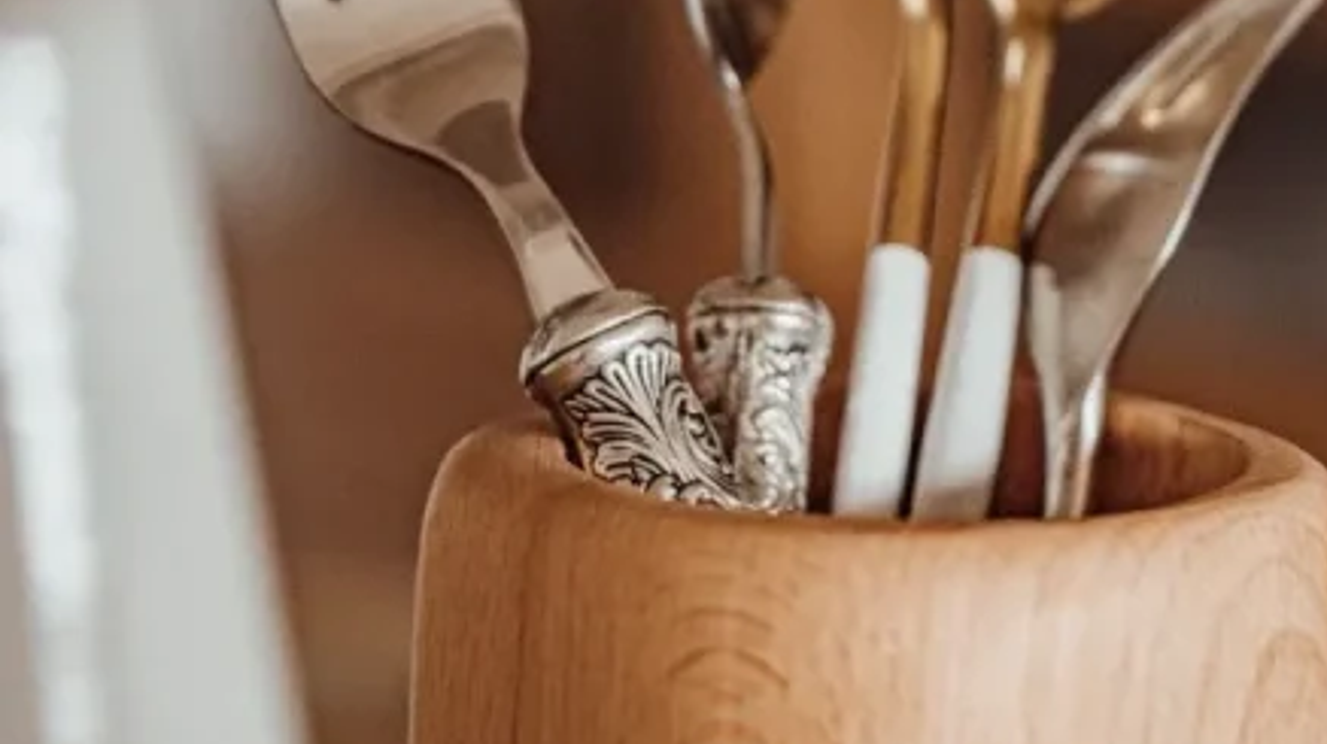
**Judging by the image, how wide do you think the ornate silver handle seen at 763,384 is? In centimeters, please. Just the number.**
1.3

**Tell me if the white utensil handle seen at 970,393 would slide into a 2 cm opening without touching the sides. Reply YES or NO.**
YES

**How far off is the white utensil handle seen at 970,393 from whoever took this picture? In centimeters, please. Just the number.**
47.5

